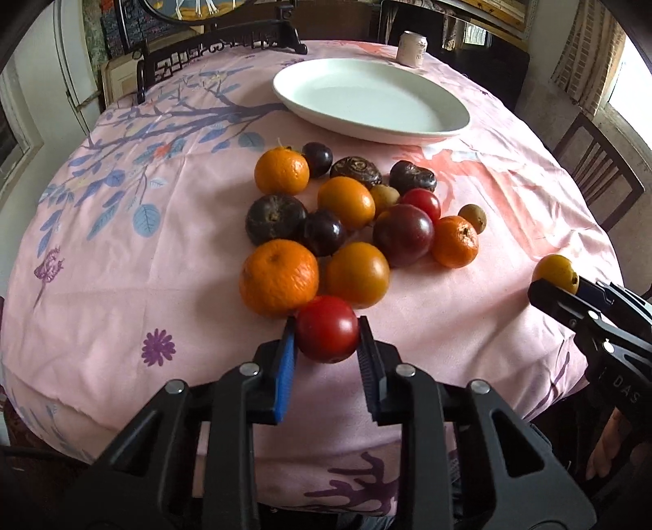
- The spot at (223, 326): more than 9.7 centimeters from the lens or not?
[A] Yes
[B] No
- [A]
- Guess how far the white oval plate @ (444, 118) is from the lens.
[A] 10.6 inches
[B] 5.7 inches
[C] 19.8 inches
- [A]
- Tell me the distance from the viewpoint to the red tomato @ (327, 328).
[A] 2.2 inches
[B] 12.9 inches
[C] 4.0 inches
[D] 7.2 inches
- [C]
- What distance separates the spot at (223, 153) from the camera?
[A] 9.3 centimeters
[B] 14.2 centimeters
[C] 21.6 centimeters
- [C]
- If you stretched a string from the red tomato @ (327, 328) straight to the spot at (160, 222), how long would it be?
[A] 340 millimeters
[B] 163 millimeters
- [B]
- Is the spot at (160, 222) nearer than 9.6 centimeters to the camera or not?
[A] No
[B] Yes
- [A]
